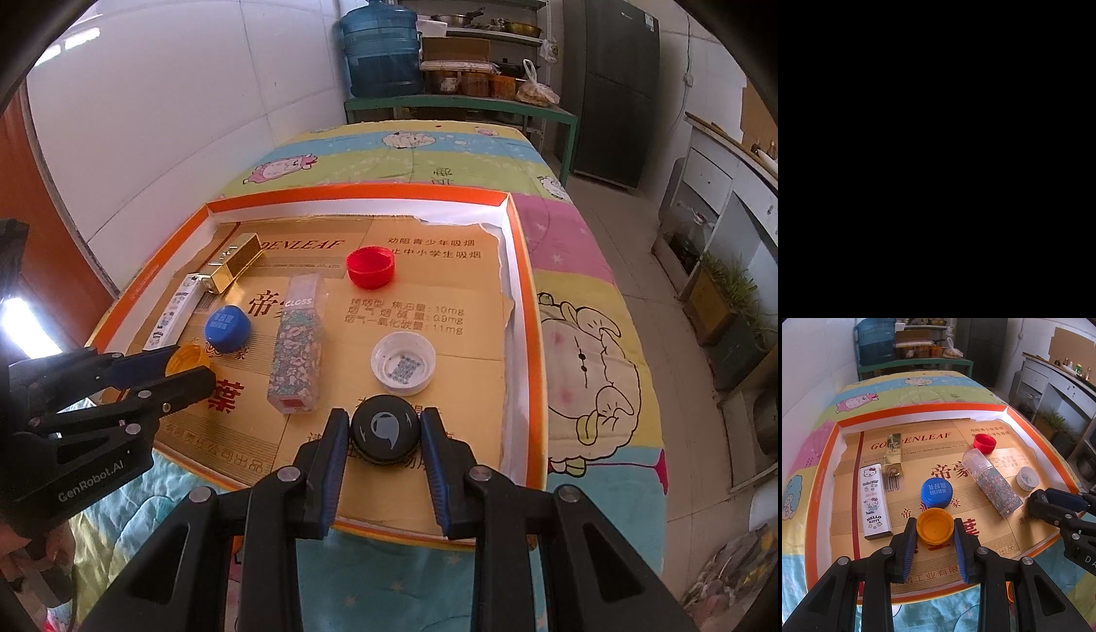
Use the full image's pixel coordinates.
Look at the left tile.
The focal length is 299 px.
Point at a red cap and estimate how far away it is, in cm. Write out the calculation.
Position in the image: (371, 267)
Edge pixels: (345, 267), (395, 267)
Span in pixels = 395 - 345 = 50 px
Real span ≈ 3.1 cm
Depth = focal length * real span / span in pixels = 299 * 3.1 / 50 = 18.5 cm
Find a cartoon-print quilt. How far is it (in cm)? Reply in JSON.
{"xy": [584, 350], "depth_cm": 14.7}
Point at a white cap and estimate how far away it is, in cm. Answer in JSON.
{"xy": [402, 363], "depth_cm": 14.1}
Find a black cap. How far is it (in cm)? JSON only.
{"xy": [385, 433], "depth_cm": 11.6}
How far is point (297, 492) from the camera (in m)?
0.07
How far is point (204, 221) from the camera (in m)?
0.26
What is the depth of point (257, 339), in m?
0.17
